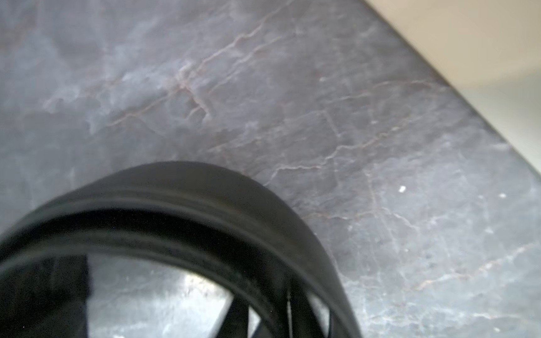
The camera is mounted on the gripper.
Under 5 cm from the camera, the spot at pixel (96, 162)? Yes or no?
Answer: no
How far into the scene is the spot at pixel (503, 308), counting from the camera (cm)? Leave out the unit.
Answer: 8.6
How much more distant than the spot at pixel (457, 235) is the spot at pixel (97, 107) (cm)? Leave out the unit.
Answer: 2.6
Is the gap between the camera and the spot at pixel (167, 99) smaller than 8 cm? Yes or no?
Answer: no
